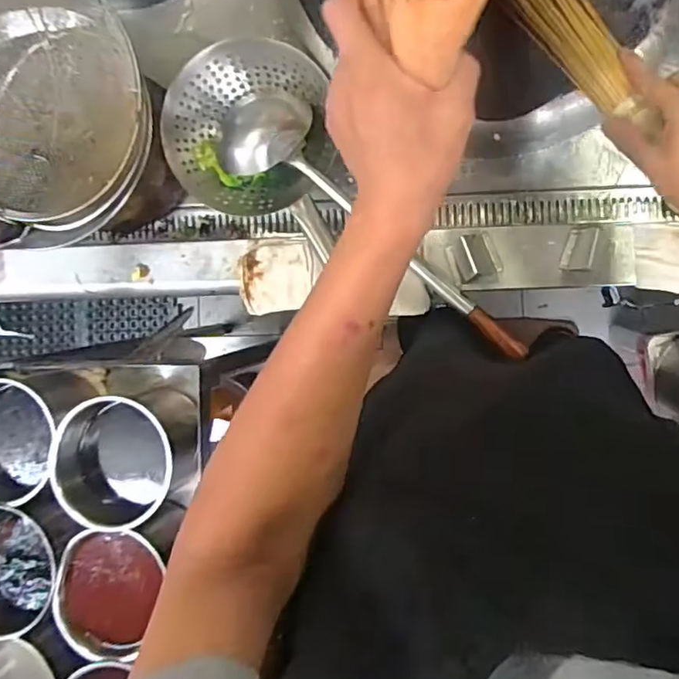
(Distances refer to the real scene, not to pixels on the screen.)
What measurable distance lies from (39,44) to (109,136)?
0.435 ft

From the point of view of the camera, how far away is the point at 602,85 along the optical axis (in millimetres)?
444

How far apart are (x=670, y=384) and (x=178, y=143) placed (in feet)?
3.152

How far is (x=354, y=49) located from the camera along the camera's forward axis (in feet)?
0.997

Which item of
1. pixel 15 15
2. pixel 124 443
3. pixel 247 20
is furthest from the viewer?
pixel 124 443

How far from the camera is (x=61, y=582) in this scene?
2.743 feet

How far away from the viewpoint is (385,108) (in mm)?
316

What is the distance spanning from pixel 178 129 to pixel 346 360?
0.555 meters

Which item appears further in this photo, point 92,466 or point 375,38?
point 92,466

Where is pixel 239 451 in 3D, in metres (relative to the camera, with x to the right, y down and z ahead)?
(-0.057, 0.063, 0.376)

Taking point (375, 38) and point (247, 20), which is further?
point (247, 20)

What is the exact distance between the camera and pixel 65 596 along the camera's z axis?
0.846 meters

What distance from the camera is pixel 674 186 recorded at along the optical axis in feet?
1.297

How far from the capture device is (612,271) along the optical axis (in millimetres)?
670

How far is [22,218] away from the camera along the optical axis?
2.421 feet

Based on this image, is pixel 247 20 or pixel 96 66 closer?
pixel 96 66

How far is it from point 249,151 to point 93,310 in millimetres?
1252

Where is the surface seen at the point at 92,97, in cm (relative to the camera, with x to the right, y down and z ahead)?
(-30.8, -31.4, 73.2)

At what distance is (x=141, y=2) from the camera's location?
87.2 centimetres

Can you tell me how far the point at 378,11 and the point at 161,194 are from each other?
586mm

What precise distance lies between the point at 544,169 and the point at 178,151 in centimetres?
50.5

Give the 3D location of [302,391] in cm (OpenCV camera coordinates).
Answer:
(-1.9, 2.7, 36.1)

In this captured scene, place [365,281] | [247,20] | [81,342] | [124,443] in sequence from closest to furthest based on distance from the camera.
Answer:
[365,281] → [247,20] → [124,443] → [81,342]
